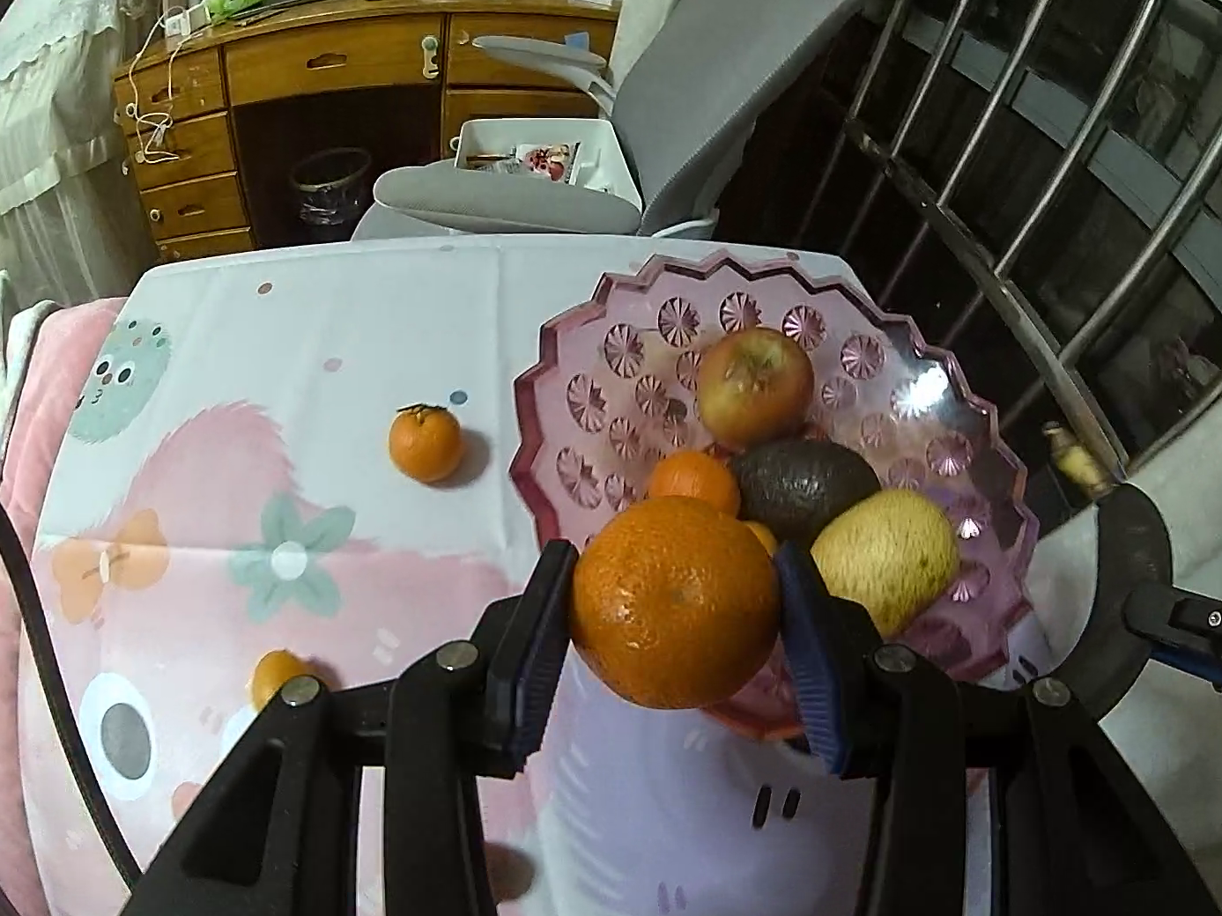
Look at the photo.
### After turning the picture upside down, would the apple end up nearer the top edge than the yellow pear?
no

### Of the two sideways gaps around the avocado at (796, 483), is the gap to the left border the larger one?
yes

